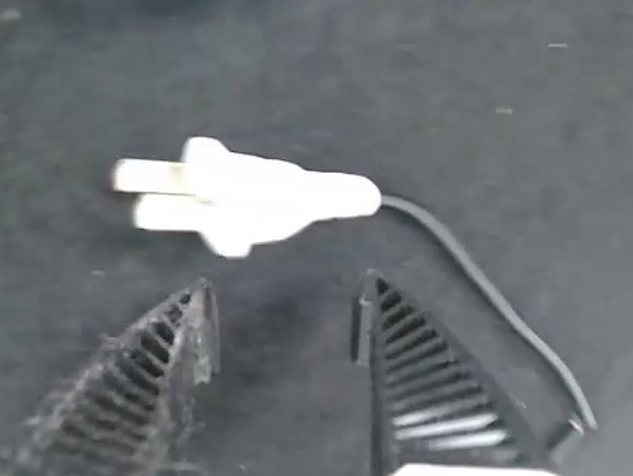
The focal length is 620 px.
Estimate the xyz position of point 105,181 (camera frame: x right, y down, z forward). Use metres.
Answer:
(-0.040, -0.011, 0.115)

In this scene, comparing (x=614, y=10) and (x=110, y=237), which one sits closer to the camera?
(x=110, y=237)

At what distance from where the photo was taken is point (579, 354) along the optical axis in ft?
0.666

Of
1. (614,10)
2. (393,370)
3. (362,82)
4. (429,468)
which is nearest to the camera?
(429,468)

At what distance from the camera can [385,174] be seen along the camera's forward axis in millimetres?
143

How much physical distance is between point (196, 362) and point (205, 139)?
0.043 meters

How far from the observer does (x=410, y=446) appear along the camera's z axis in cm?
8.7

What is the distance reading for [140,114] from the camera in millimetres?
113

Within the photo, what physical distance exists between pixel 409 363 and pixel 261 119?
56 mm

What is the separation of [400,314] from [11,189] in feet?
0.244

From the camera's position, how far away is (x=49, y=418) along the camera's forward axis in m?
0.087

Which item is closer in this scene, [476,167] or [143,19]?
[143,19]

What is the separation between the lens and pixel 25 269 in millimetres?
115

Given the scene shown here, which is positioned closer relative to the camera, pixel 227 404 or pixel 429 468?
pixel 429 468

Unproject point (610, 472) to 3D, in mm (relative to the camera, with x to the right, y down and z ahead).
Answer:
(109, 87, 242)

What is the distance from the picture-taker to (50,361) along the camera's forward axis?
0.124m

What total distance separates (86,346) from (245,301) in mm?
35

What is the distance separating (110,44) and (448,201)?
3.45 inches

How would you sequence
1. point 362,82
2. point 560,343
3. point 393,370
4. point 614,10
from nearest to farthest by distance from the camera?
point 393,370 < point 362,82 < point 614,10 < point 560,343

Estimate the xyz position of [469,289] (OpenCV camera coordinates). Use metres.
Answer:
(0.041, 0.014, 0.170)

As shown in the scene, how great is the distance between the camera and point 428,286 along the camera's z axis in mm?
163

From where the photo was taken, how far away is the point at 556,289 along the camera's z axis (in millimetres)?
185

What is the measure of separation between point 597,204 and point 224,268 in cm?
10.7
